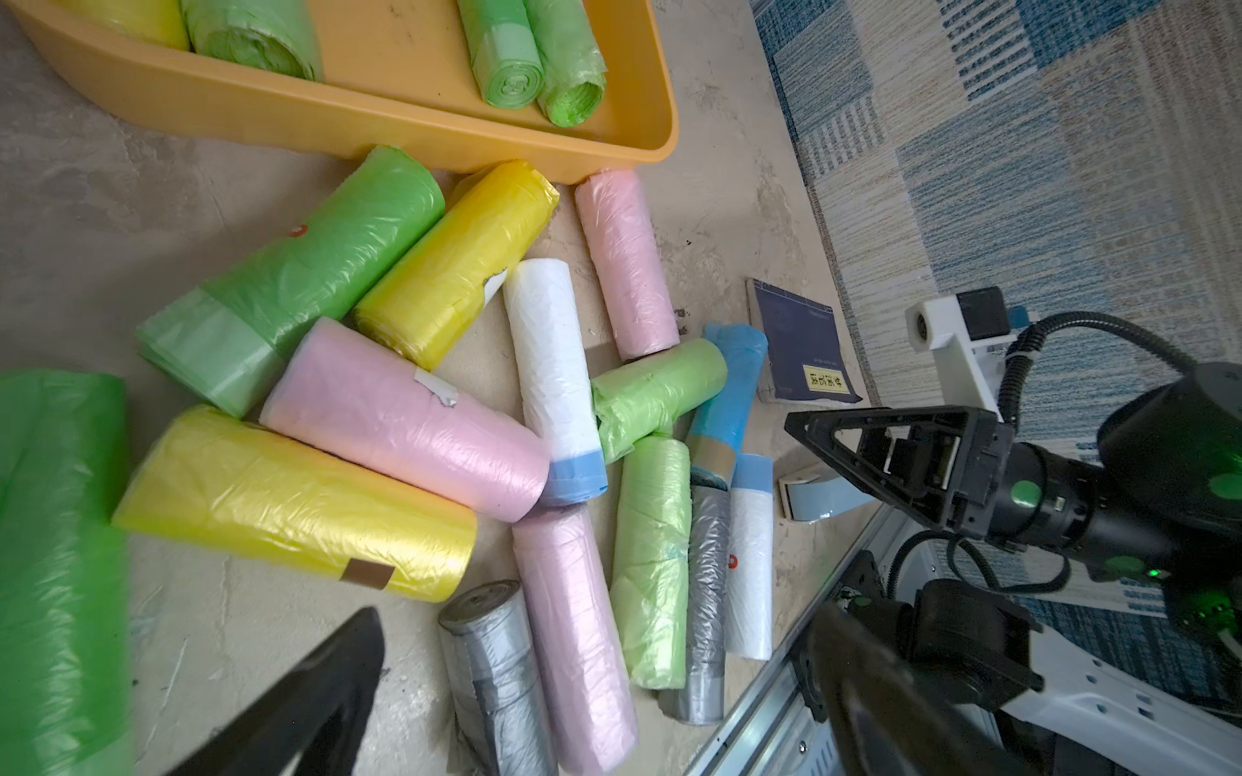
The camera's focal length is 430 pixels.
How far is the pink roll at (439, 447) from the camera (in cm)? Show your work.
True size ≈ 12.6 cm
Opposite edges: (288, 366), (536, 500)
Size in the image = sqrt((536 - 288)^2 + (500 - 366)^2) = 282 px
Depth = focal length * true size / size in the image = 430 * 12.6 / 282 = 19.2 cm
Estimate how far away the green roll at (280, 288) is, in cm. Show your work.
True size ≈ 14.1 cm
Opposite edges: (180, 381), (417, 162)
Size in the image = sqrt((417 - 180)^2 + (381 - 162)^2) = 323 px
Depth = focal length * true size / size in the image = 430 * 14.1 / 323 = 18.8 cm
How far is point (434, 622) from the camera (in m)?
0.23
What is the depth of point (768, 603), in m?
0.34
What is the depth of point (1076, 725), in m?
0.33
